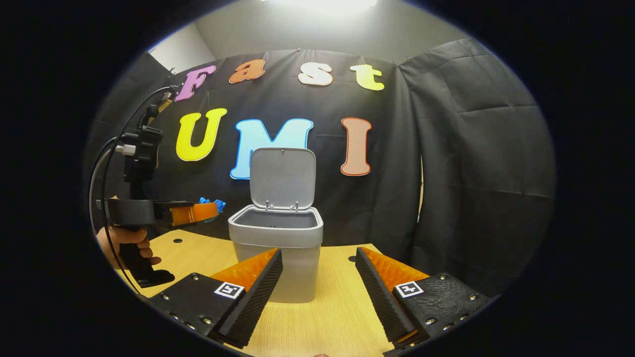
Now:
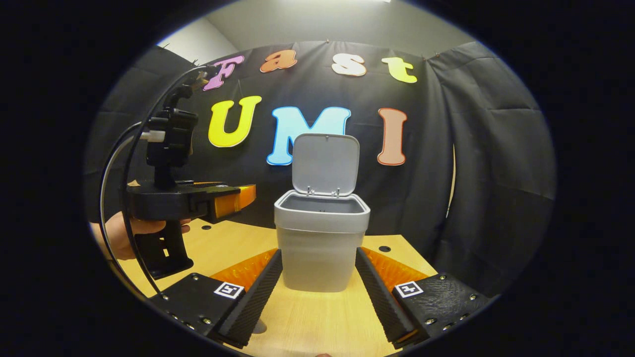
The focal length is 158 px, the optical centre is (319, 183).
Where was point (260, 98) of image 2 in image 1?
[225, 110]
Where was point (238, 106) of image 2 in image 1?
[204, 119]
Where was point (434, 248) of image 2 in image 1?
[408, 254]
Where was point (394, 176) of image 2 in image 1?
[360, 185]
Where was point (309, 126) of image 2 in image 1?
[271, 138]
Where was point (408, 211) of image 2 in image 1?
[376, 220]
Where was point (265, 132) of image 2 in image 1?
[228, 146]
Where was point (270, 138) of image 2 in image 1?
[233, 151]
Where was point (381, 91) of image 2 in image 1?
[346, 101]
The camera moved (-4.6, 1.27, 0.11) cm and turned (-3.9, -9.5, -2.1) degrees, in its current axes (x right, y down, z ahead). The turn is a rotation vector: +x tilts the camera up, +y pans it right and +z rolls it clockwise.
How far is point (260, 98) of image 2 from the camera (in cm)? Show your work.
Match in image 1: (225, 110)
Lens distortion: too large to triangulate
Estimated depth ≈ 62.2 cm
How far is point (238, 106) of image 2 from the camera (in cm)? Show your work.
Match in image 1: (204, 119)
Lens distortion: too large to triangulate
Estimated depth ≈ 63.1 cm
